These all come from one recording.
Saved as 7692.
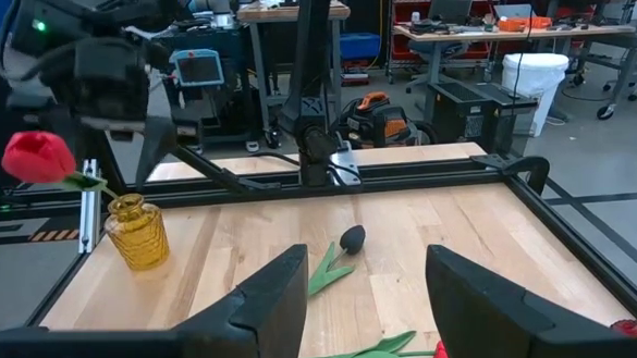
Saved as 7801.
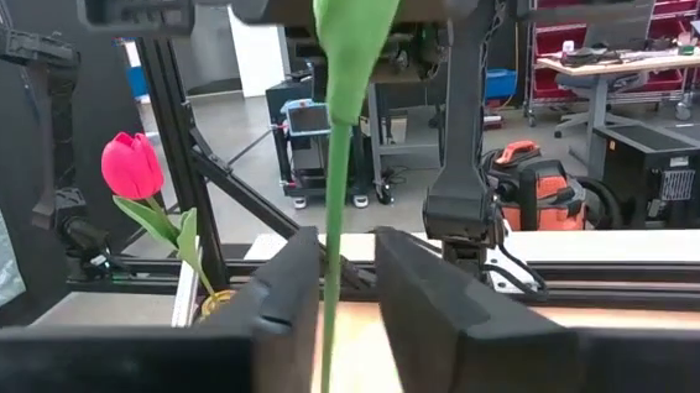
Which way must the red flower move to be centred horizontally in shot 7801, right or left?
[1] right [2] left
1
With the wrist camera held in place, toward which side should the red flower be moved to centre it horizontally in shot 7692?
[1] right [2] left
1
